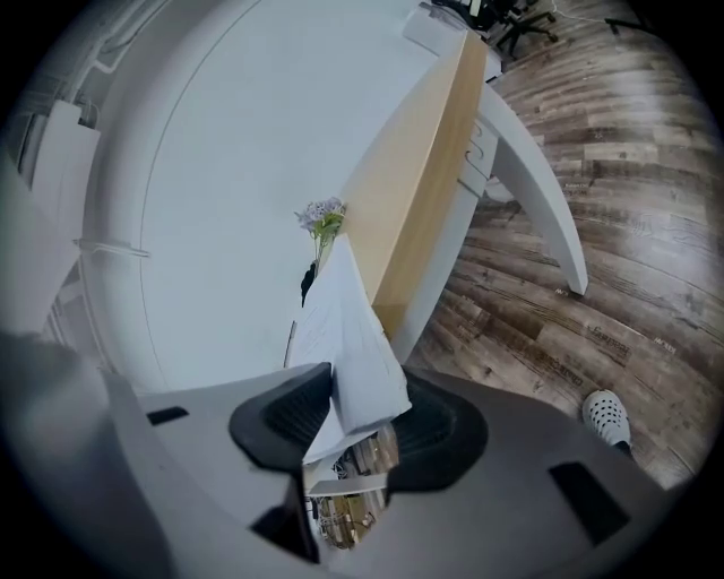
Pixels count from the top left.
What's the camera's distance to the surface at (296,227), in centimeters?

Roughly 96.8 cm from the viewpoint.

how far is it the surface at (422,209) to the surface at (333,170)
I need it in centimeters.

Roughly 105.9 cm in a straight line.

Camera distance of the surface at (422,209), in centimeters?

8.5 cm, roughly.

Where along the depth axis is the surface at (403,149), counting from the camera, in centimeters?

About 11.6 cm from the camera.

